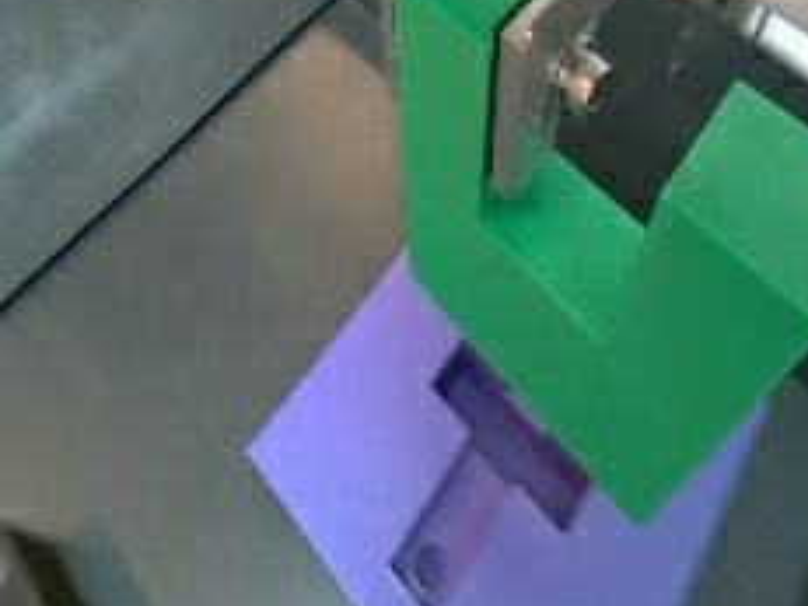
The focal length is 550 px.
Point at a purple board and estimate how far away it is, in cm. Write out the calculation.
Pixel: (466, 541)
Opposite edges: (282, 410), (685, 588)
Span in the image = √((685 - 282)² + (588 - 410)²) = 441 px
Real span ≈ 24.6 cm
Distance from the camera = focal length × real span / span in the image = 550 × 24.6 / 441 = 30.7 cm
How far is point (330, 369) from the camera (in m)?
0.351
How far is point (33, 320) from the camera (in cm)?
42.2
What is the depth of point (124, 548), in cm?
35.9
